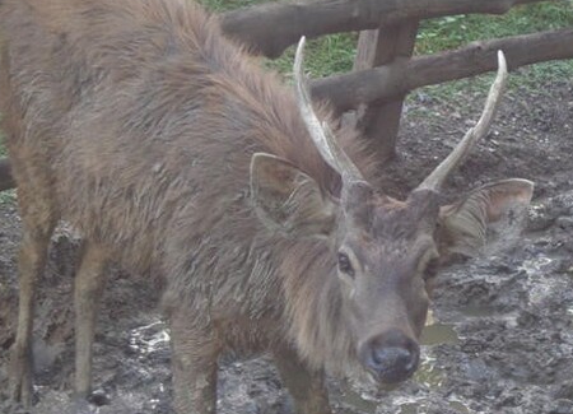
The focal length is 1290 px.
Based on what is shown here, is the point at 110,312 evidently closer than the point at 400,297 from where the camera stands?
No

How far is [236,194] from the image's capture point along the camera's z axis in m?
4.78

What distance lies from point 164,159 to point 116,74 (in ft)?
1.49

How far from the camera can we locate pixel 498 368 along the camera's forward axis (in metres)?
5.93

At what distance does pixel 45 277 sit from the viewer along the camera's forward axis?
6.43 metres

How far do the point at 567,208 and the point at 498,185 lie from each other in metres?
2.94

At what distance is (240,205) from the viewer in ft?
15.6

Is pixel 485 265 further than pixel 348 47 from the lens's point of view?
No

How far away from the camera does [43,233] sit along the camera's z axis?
5669 millimetres

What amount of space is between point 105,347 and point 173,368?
1.27 m

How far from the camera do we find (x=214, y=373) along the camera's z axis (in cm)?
481

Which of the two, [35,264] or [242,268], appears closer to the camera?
[242,268]

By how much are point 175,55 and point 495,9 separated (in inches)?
115

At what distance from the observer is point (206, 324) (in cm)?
477

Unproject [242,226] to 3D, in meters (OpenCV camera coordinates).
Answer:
(-0.16, 0.07, 4.74)

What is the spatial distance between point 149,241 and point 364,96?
249cm

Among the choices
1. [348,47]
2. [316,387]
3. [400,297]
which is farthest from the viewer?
[348,47]

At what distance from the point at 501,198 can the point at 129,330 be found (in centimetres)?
231

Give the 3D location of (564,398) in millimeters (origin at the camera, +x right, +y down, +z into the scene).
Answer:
(1235, 847, 5709)

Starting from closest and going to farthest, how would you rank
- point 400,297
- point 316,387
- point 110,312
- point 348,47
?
1. point 400,297
2. point 316,387
3. point 110,312
4. point 348,47

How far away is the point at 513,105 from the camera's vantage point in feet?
28.3

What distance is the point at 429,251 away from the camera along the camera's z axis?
4.25 m

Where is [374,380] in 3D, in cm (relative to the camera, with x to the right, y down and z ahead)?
(29, 56, 417)
